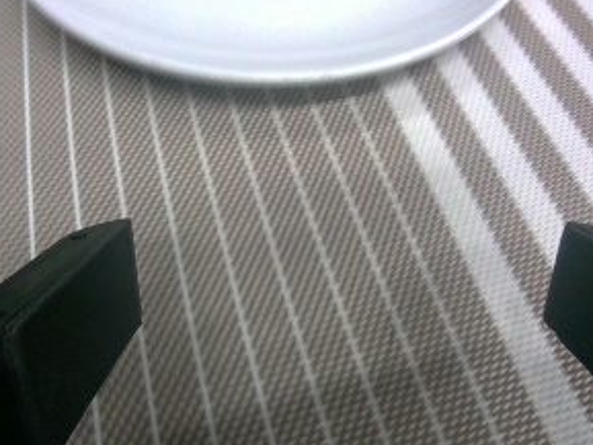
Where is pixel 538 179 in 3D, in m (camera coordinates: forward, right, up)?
(0.136, 0.075, 0.013)

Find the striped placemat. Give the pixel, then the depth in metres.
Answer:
[298, 286], 0.119 metres

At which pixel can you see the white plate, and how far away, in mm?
(267, 29), 158 mm

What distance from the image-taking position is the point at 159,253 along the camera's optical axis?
0.401 feet

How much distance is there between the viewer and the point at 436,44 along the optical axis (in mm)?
134

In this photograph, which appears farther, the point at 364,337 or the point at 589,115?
the point at 589,115

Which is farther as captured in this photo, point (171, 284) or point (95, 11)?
point (95, 11)

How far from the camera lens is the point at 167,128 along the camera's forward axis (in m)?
0.141

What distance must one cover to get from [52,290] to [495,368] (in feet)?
0.331

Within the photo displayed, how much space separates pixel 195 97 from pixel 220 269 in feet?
0.201

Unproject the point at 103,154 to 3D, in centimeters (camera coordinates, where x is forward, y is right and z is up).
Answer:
(13.6, -5.9, 2.1)

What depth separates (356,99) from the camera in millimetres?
148

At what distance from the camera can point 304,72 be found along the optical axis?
0.128 metres

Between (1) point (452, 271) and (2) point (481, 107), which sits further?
(2) point (481, 107)

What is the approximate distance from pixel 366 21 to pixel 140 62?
82 millimetres

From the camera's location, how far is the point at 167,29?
153 millimetres

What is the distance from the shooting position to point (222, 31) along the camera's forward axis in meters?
0.157

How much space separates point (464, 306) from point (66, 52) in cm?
15.3

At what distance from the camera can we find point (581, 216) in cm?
13.1
